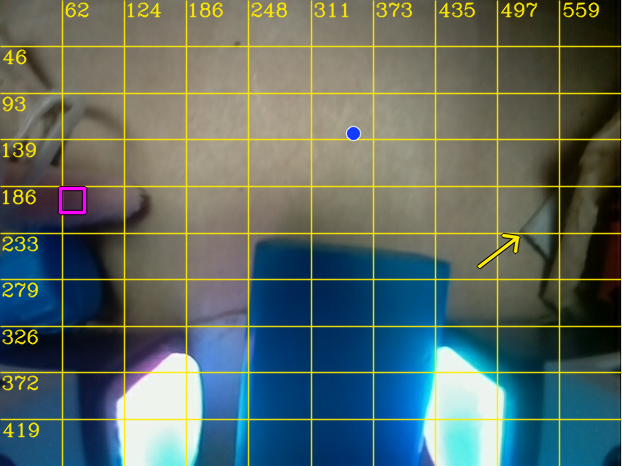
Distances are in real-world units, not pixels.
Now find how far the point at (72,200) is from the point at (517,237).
They're about 86 millimetres apart.
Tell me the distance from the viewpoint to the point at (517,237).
About 66 millimetres from the camera.
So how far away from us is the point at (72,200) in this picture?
Estimated at 53 millimetres.
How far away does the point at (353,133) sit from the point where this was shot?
About 64 millimetres.
